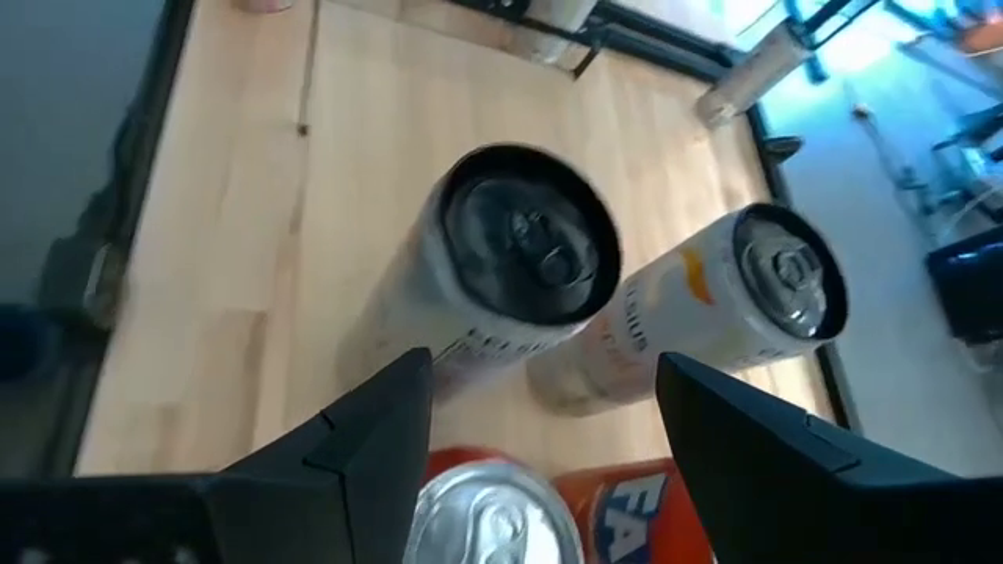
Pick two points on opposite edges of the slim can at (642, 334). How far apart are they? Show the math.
Actual size ~ 16.1 cm
Opposite edges: (530, 381), (832, 256)
Size in the image = sqrt((832 - 530)**2 + (381 - 256)**2) = 327 px
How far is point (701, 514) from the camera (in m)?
0.088
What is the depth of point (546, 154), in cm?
14.4
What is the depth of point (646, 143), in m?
0.661
